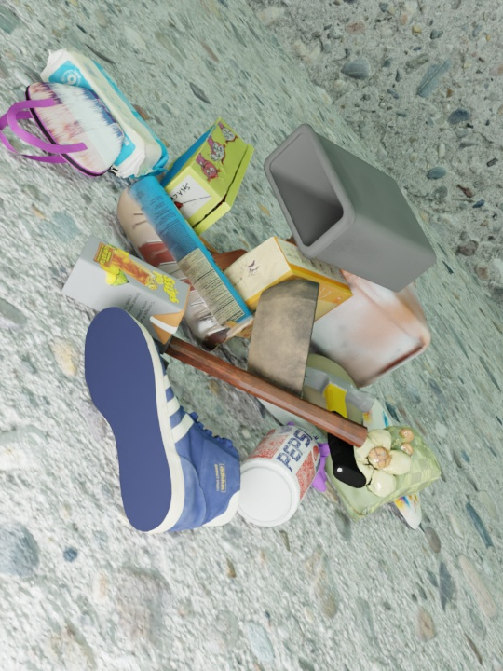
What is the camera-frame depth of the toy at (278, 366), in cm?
120.3
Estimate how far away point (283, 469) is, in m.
0.94
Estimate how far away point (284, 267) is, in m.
1.17
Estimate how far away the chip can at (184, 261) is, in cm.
108.9
